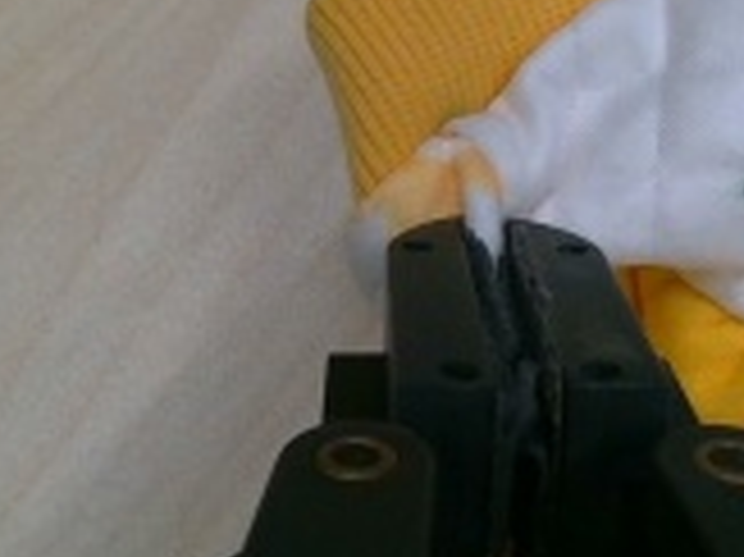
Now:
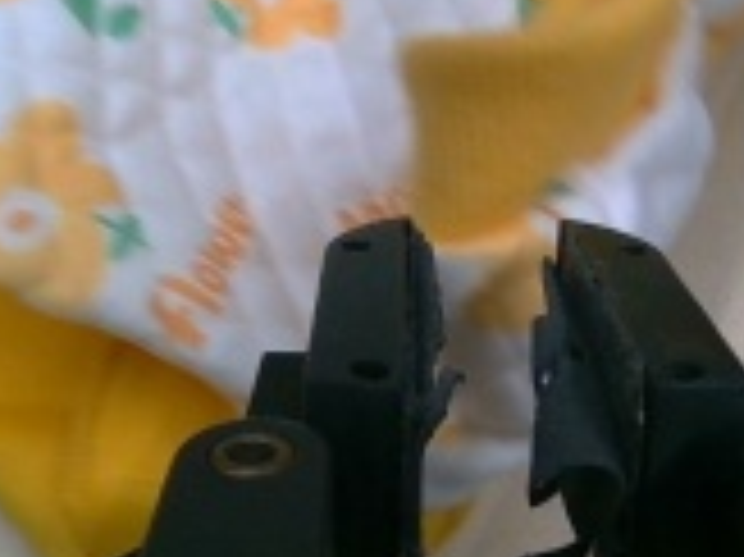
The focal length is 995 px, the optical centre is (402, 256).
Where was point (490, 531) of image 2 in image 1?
out of view
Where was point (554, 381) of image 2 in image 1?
on the gripper
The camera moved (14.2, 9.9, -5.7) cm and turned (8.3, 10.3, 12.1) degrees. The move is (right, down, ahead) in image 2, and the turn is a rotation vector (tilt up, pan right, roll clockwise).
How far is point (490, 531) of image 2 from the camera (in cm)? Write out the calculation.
In image 1: out of view, so can't triangulate
Depth ≈ 15.7 cm
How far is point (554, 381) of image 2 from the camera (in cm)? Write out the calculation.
In image 1: it moves with the camera, so can't triangulate
Depth ≈ 9.4 cm
